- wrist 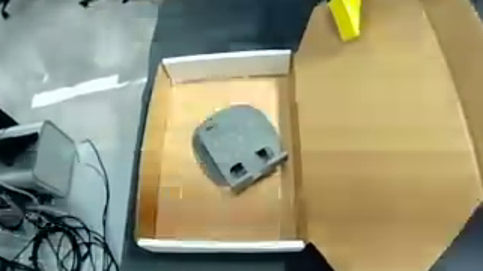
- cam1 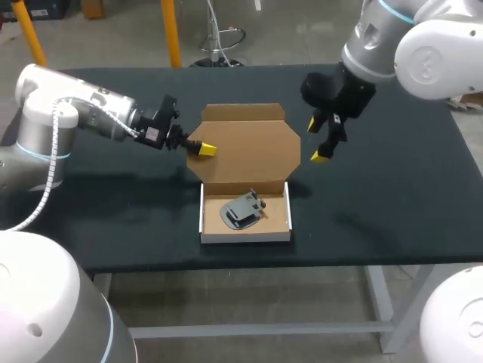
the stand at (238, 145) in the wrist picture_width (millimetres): 79
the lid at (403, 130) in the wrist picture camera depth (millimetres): 193
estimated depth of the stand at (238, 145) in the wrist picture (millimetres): 299
